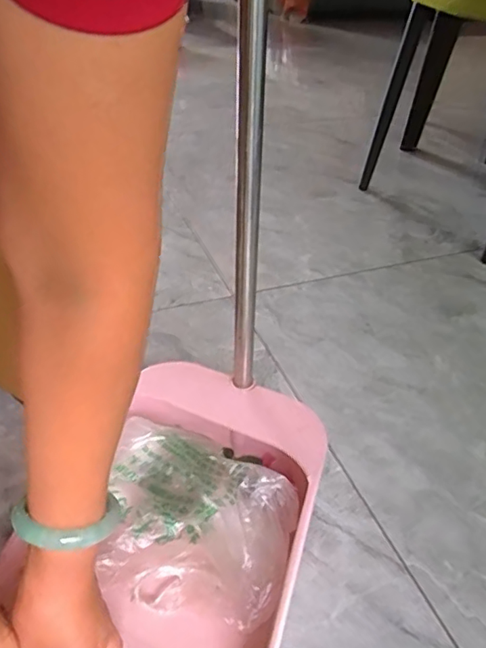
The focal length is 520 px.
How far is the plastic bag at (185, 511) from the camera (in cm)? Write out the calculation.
Edges: (166, 425), (166, 613)
Real size ≈ 16.7 cm
Size in pixels = 613 - 425 = 188 px
Distance = focal length · real size / size in pixels = 520 · 16.7 / 188 = 46.2 cm
